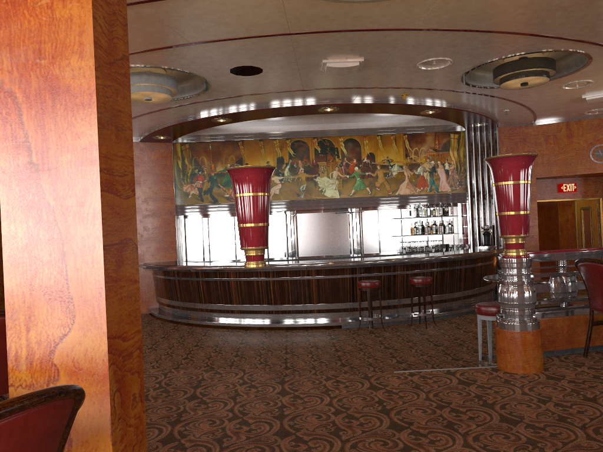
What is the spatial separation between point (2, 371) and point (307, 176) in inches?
353

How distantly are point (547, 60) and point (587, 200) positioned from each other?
6.27 meters

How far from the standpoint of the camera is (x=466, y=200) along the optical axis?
1123cm

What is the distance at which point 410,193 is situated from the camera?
11220mm

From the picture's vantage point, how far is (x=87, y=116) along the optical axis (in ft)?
5.37

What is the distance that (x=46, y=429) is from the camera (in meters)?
1.12

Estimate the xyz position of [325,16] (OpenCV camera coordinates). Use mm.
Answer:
(231, -2106, 5063)

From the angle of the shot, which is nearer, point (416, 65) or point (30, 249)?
point (30, 249)

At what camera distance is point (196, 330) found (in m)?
8.54

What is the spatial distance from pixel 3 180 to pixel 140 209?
941 cm

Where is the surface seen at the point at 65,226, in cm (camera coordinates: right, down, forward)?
(-75, -2, 165)

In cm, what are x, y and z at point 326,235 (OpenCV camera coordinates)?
(55, 4, 1138)

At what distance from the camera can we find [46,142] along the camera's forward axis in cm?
165

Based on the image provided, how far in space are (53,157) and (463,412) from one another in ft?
8.64

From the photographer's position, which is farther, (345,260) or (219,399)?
(345,260)

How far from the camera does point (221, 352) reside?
6.81 m

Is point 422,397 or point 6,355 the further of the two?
point 422,397

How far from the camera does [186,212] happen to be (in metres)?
11.1

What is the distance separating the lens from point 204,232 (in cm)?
1130

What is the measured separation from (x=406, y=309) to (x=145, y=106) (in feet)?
17.3

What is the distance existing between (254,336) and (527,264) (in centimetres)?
473

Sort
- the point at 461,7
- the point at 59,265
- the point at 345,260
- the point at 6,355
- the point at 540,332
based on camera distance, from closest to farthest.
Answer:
the point at 59,265 < the point at 6,355 < the point at 540,332 < the point at 461,7 < the point at 345,260

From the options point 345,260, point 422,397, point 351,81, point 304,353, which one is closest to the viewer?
point 422,397
